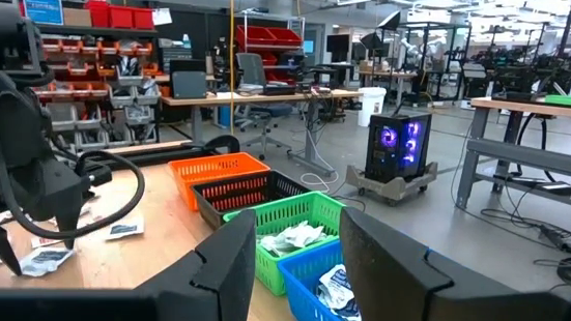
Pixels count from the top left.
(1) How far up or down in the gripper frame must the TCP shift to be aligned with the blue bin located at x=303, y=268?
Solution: It's 15.7 cm down.
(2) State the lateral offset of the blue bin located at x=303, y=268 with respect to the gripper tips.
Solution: Approximately 2.7 cm right.
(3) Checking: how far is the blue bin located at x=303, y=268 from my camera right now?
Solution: Around 32.9 cm.
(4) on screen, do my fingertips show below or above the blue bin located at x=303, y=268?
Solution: In the photo, the fingertips are above the blue bin located at x=303, y=268.
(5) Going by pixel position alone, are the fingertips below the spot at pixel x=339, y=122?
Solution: Yes.
